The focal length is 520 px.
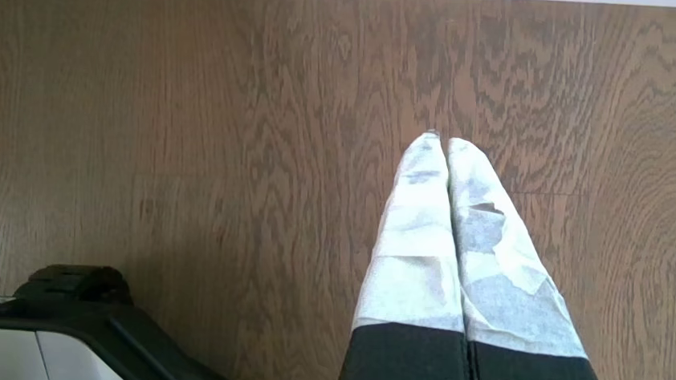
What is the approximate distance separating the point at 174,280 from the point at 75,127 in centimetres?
20.6

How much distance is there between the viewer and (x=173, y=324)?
1.995 feet

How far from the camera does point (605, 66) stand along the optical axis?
539 mm

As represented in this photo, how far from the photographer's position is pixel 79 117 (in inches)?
24.30

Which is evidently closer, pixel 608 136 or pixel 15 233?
pixel 608 136

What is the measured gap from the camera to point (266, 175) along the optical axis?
591 millimetres

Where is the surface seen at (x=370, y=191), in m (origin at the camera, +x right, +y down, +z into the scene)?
(0.038, 0.001, 0.577)

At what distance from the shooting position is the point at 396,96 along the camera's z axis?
57.1cm

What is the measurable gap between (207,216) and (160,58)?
18.6 cm

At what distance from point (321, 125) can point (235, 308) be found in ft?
0.74

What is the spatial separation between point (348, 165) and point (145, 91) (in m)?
0.24

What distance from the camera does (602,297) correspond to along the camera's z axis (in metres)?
0.55

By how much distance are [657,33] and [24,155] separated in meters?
0.72

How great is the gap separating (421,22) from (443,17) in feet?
0.08

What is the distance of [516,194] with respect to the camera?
1.825 ft

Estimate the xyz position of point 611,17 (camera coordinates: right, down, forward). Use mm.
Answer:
(302, -192, 538)

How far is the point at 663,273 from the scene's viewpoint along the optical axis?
0.54m

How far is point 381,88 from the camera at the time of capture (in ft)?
1.88

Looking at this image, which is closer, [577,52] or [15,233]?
[577,52]

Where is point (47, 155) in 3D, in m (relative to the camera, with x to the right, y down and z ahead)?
(-0.325, -0.039, 0.622)
